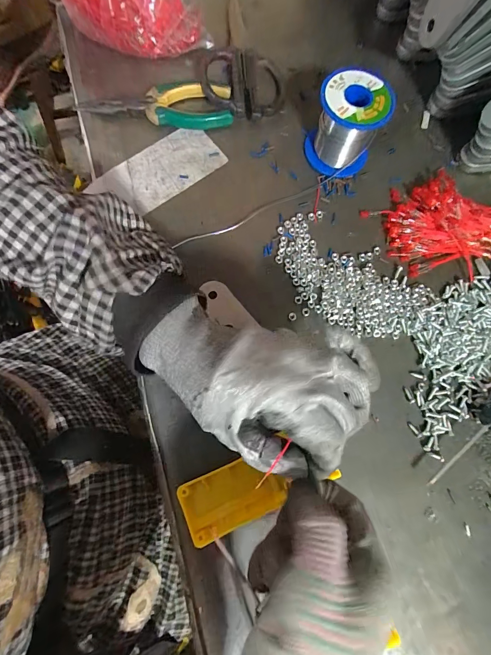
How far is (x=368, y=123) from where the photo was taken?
280 millimetres

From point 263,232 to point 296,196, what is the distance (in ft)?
0.170

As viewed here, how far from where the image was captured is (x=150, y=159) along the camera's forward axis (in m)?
0.331

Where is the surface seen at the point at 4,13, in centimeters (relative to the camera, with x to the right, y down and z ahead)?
(-55.0, -71.5, 74.6)

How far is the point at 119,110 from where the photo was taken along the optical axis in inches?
13.06

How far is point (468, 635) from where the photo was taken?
10.28 inches

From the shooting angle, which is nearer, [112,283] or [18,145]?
[112,283]

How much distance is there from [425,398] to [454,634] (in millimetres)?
184

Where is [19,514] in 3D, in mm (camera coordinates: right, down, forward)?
(-123, 102, 178)

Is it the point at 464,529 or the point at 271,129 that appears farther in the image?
the point at 271,129

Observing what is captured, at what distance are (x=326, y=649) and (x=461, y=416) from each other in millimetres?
225

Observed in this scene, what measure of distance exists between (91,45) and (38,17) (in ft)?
1.960

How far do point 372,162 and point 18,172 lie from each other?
1.044ft

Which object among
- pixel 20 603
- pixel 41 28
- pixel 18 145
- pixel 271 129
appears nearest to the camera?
pixel 20 603

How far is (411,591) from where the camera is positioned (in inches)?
10.40

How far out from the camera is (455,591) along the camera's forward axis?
26.5cm

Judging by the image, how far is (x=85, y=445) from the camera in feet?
0.994

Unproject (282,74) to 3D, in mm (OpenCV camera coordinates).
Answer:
(39, -268, 347)

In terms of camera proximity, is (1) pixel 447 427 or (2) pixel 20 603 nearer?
(2) pixel 20 603

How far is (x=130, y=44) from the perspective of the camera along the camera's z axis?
346 millimetres

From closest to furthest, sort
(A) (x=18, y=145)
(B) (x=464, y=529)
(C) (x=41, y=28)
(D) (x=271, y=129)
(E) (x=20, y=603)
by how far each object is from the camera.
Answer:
1. (E) (x=20, y=603)
2. (A) (x=18, y=145)
3. (B) (x=464, y=529)
4. (D) (x=271, y=129)
5. (C) (x=41, y=28)

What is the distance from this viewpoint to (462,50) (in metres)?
0.291

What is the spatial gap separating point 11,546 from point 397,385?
29.2cm
